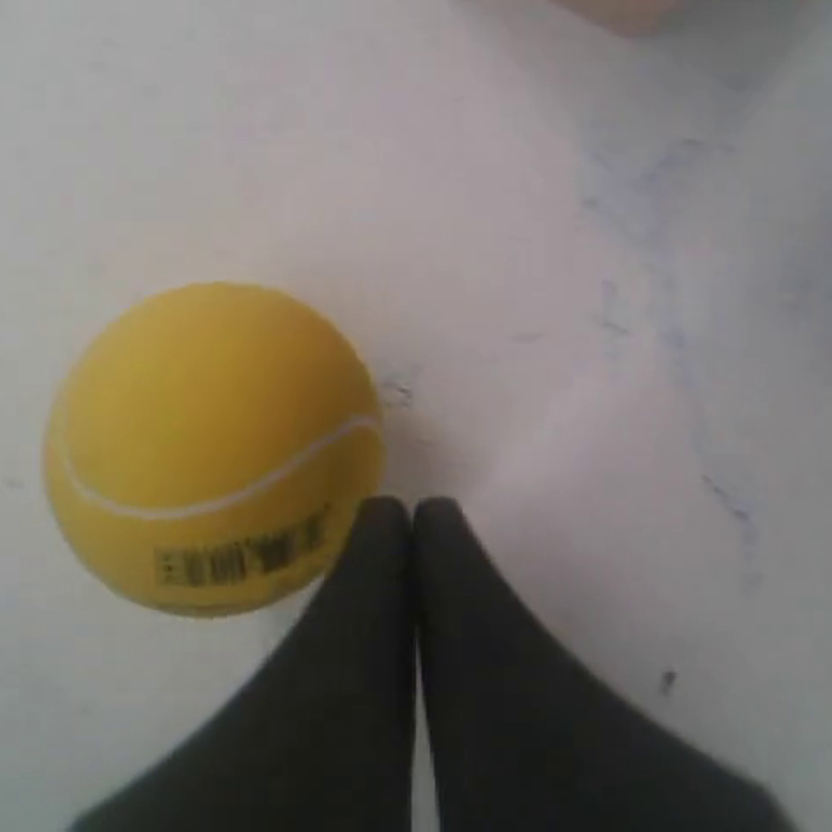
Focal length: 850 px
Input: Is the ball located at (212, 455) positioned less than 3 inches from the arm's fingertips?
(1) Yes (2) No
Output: 1
